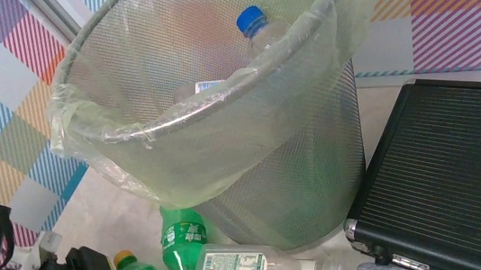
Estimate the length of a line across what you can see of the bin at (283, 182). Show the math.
Physical size ≈ 27.8 cm
Opposite edges: (54, 77), (357, 106)
Size in the image = √((357 − 54)² + (106 − 77)²) = 304 px
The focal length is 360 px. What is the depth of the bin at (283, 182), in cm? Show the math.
Distance = focal length × physical size / size in the image = 360 × 27.8 / 304 = 32.9 cm
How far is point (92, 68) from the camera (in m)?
0.361
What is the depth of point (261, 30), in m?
0.388
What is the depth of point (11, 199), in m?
0.676
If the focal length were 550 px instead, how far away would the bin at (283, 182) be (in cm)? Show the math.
Distance = focal length × physical size / size in the image = 550 × 27.8 / 304 = 50.3 cm
